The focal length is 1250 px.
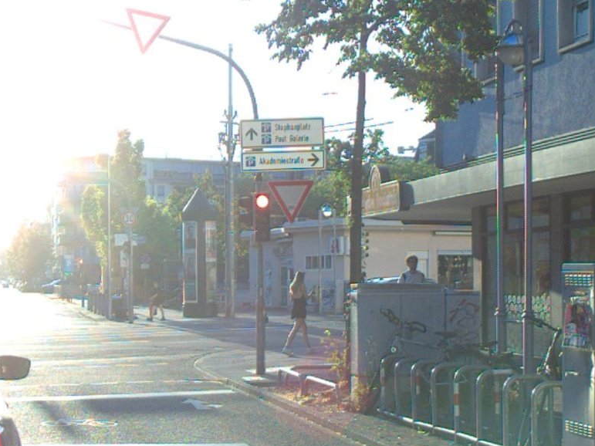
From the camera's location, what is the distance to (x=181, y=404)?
16624 mm

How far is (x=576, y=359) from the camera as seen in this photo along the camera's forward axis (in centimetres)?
928

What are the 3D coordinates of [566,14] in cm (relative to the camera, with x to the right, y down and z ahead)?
(437, -323, 2089)

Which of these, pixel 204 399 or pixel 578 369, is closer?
pixel 578 369

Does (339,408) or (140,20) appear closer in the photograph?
(339,408)

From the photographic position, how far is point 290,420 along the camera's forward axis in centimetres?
1486

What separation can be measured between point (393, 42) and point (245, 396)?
5.43 metres

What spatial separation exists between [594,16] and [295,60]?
5862 millimetres

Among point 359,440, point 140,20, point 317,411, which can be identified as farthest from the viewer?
point 140,20

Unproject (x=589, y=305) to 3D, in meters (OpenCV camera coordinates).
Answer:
(2.09, 0.57, 9.11)

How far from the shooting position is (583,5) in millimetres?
20904

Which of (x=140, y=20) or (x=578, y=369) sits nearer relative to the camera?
(x=578, y=369)

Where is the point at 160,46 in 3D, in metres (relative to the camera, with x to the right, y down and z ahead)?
(-2.37, -2.91, 21.65)

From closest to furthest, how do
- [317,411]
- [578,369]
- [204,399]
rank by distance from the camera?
[578,369] → [317,411] → [204,399]

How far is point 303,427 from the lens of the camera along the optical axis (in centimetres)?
1402

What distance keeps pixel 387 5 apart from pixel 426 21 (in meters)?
0.80

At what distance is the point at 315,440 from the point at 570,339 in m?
4.41

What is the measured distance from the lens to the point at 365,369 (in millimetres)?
15331

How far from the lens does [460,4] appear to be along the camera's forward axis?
54.9 ft

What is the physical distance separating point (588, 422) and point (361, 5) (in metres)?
8.60

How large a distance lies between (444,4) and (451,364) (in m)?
5.49

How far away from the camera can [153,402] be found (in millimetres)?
16993

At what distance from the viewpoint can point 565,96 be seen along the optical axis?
68.3 feet
